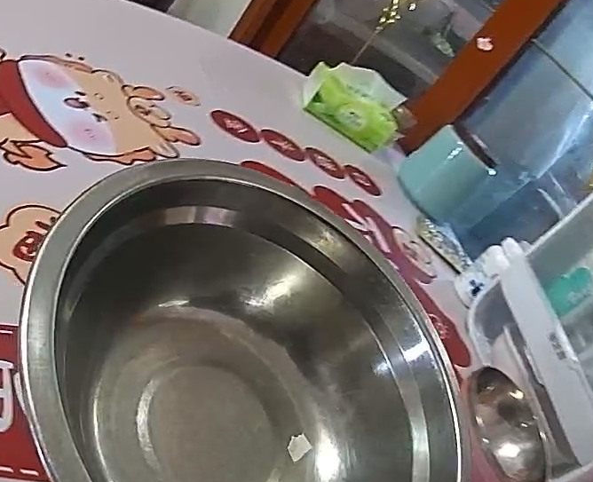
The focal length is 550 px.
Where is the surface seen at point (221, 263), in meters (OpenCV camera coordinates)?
(-0.025, 0.007, 0.182)

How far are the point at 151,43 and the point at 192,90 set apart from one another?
4.47 inches

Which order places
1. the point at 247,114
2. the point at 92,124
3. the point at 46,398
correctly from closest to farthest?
1. the point at 46,398
2. the point at 92,124
3. the point at 247,114

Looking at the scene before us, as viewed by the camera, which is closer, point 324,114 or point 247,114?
point 247,114

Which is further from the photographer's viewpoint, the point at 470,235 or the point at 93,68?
the point at 470,235

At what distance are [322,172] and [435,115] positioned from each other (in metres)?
0.380

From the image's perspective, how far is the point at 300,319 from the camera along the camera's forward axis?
197mm

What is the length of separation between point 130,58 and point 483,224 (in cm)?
56.8

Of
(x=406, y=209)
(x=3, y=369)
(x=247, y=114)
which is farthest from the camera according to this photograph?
(x=406, y=209)

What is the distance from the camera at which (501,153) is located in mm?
867

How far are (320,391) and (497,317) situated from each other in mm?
481

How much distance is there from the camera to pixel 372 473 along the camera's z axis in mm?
176

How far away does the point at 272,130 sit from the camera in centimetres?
69.0

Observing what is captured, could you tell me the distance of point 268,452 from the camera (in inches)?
6.65

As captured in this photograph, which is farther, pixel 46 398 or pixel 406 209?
pixel 406 209

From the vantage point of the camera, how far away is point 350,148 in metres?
0.820

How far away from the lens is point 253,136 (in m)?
0.642

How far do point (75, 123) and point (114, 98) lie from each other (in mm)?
80

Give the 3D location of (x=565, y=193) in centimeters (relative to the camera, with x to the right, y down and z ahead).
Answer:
(41.4, -9.3, 76.5)

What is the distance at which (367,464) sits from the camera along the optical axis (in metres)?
0.178

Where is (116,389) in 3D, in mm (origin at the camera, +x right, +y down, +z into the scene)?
(-51, 42, 146)

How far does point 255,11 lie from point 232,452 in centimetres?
160.4

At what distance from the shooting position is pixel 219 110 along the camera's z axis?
0.641 metres
